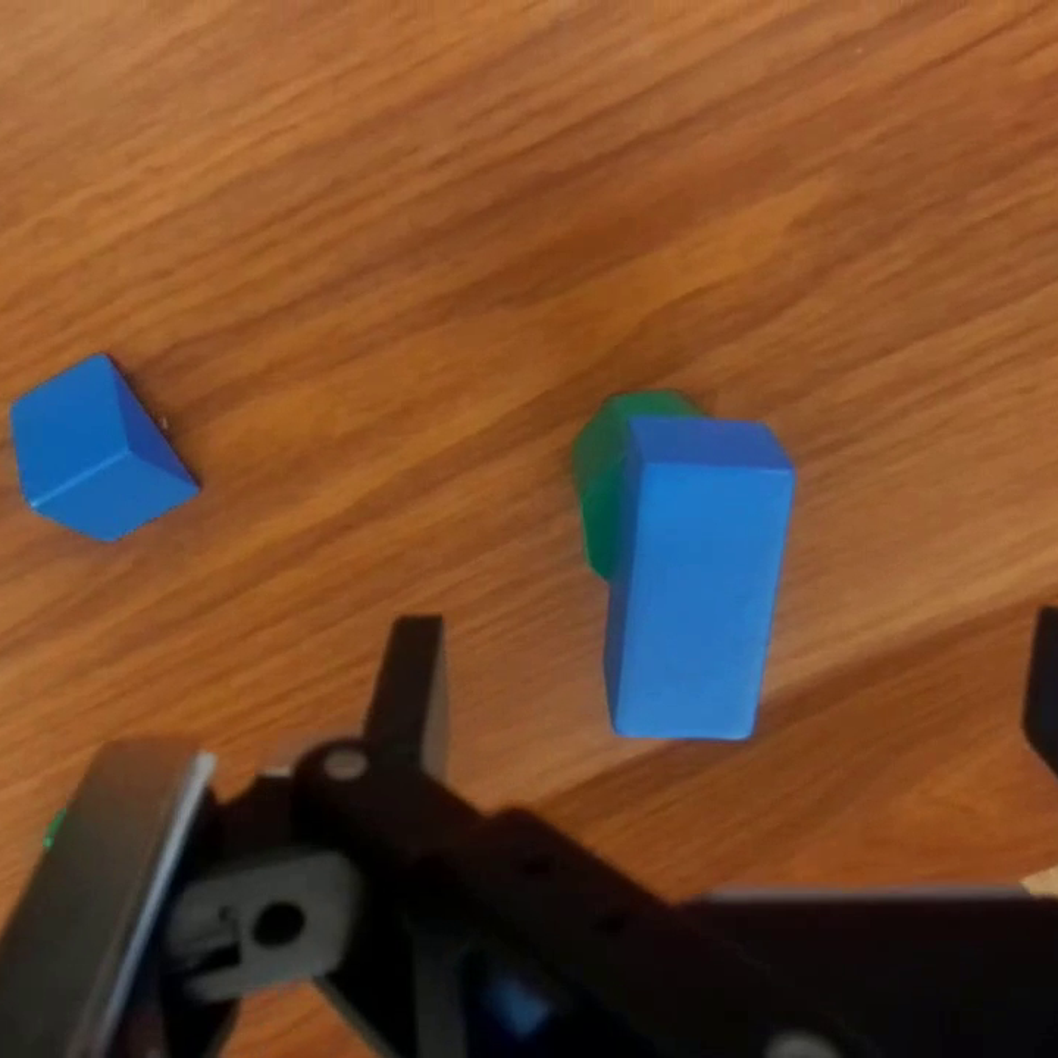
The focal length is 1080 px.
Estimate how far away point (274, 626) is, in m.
0.29
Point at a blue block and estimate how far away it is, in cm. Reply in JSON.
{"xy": [707, 501], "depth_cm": 19.9}
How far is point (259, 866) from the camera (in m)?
0.11
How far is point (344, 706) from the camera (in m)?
0.30
